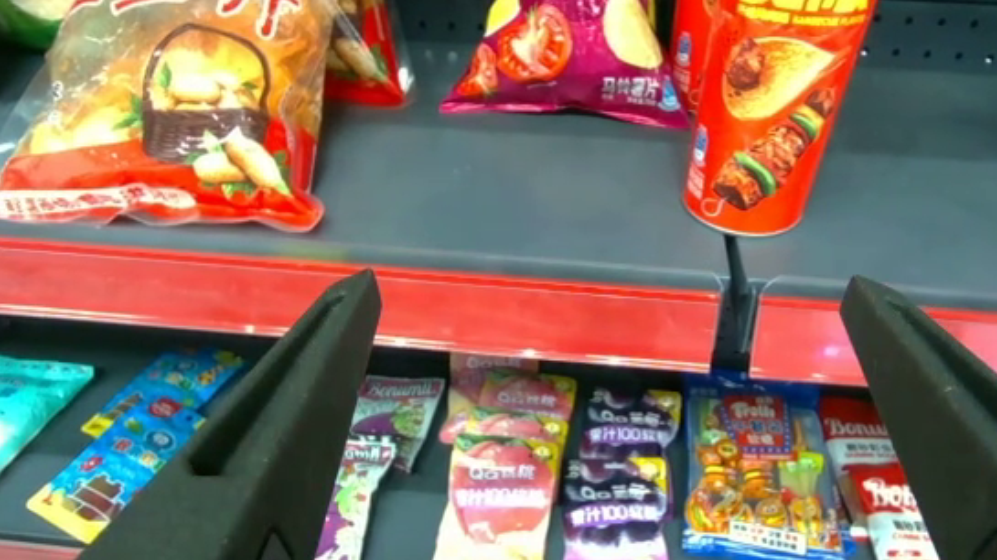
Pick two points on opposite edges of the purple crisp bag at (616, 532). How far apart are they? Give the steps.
Actual size ≈ 9.8 cm
Edge pixels: (566, 532), (661, 532)
Size in the image = 661 − 566 = 95 px
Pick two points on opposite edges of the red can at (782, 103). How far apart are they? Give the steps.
Actual size ≈ 6.3 cm
Edge pixels: (702, 87), (835, 114)
Size in the image = √((835 − 702)² + (114 − 87)²) = 136 px
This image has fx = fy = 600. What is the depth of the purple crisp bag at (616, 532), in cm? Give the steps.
Depth = focal length × actual size / size in the image = 600 × 9.8 / 95 = 61.9 cm
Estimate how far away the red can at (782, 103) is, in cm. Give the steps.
Depth = focal length × actual size / size in the image = 600 × 6.3 / 136 = 27.8 cm
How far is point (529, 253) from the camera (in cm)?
30.2
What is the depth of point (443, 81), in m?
0.450
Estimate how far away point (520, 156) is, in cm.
37.6
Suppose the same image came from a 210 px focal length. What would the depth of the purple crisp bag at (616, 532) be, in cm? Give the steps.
Depth = focal length × actual size / size in the image = 210 × 9.8 / 95 = 21.7 cm
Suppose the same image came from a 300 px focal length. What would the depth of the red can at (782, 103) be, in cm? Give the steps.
Depth = focal length × actual size / size in the image = 300 × 6.3 / 136 = 13.9 cm
